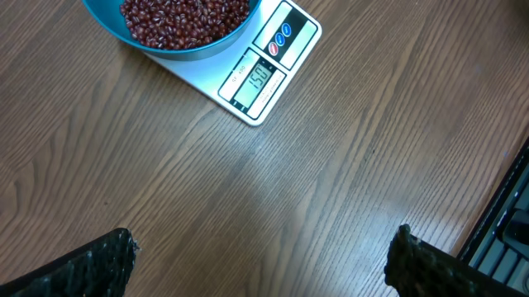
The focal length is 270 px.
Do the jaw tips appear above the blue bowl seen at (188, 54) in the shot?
no
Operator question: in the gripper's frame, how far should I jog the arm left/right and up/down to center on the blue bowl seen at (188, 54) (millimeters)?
69 millimeters to the left and 43 millimeters up
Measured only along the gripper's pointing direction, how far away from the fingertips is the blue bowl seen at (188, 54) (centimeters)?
~18.4 centimeters
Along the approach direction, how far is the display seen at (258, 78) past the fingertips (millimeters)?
~248 millimeters
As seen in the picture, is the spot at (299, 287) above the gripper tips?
no
